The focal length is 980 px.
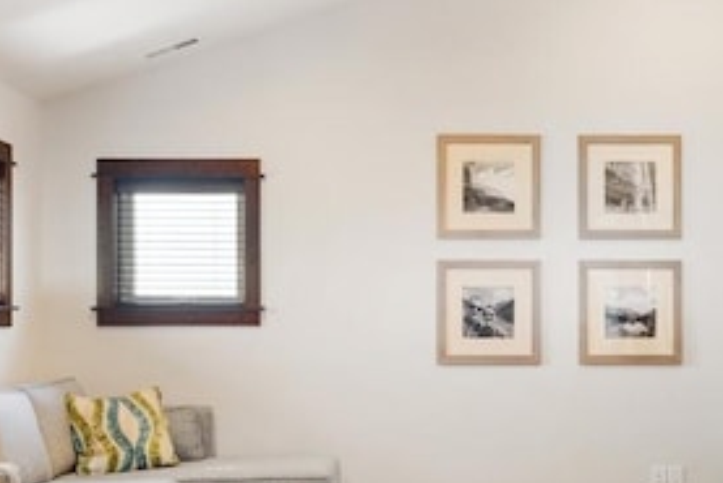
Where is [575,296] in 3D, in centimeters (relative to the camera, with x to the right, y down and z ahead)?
(121, 31, 542)

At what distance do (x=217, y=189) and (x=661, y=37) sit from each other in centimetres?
263

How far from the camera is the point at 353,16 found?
18.5ft

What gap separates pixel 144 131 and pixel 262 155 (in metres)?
0.68

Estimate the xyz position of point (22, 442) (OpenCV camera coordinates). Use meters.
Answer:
(-1.51, 0.91, 4.49)

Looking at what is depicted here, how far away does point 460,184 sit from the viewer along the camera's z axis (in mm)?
5497

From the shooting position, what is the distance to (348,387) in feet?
17.9

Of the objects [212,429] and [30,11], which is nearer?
[30,11]

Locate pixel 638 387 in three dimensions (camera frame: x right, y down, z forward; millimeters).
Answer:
(1552, 818, 5342)

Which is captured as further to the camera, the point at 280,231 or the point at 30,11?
the point at 280,231

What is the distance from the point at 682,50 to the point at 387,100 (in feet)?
5.50

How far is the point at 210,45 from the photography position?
222 inches

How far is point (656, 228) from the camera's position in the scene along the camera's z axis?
5.39 m

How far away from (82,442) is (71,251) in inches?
48.3

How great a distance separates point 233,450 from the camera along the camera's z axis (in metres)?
5.50

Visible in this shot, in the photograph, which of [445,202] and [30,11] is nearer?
[30,11]

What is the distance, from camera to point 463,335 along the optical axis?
5422mm

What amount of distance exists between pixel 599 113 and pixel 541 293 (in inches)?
41.7

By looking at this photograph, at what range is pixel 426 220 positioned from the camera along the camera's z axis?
5506mm

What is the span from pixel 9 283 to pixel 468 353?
2.46m

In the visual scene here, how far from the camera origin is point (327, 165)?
559cm
